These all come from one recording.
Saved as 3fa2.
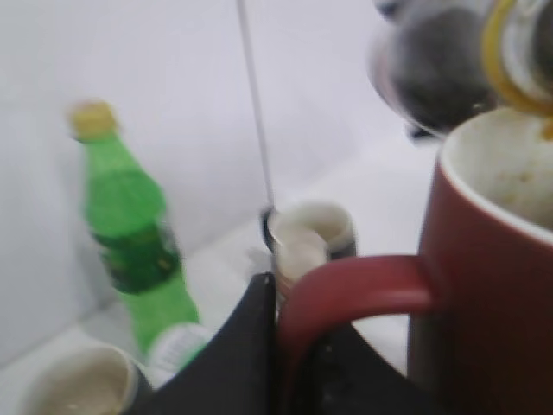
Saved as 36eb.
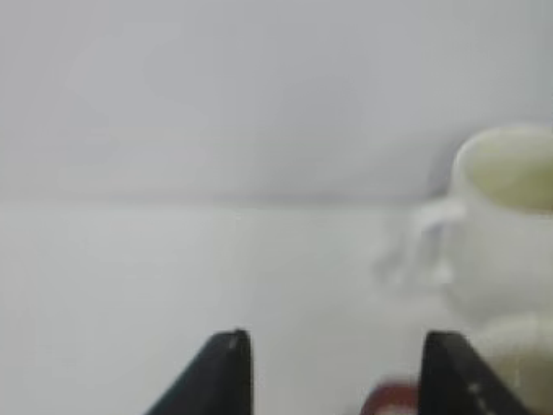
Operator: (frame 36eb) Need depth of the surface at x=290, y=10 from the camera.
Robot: Approximately 44.1 centimetres.
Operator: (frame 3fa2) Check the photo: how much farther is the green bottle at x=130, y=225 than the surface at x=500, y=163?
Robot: Approximately 21.6 centimetres.
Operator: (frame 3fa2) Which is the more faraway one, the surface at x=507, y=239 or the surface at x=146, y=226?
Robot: The surface at x=146, y=226.
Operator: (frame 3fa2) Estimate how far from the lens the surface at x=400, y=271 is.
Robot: Approximately 8.0 centimetres.
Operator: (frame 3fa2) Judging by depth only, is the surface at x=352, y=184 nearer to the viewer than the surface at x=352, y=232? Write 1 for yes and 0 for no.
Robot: 0
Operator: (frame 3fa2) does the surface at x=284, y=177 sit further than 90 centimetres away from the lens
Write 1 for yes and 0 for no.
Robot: 0
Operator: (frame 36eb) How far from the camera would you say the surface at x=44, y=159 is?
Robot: Approximately 52.6 centimetres.
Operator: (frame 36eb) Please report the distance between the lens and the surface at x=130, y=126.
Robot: Approximately 50.3 centimetres.
